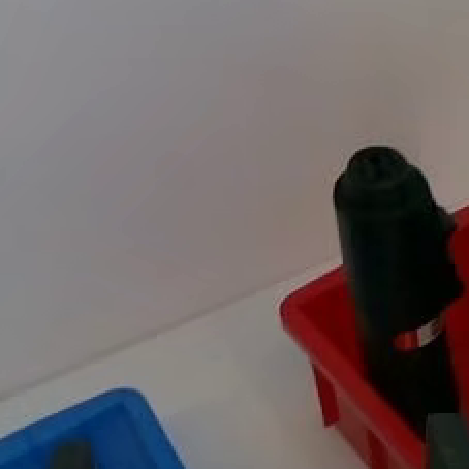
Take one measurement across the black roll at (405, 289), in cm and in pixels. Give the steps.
Actual span ≈ 4.2 cm
Edges: (352, 297), (458, 282)
Span in the image = sqrt((458 - 352)^2 + (297 - 282)^2) = 107 px
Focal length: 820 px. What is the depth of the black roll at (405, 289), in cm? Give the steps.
Depth = focal length * actual span / span in the image = 820 * 4.2 / 107 = 32.2 cm
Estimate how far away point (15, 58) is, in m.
0.404
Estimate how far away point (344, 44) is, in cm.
47.2
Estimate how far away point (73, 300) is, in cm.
46.6
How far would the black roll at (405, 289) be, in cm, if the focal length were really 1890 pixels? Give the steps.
Depth = focal length * actual span / span in the image = 1890 * 4.2 / 107 = 74.2 cm
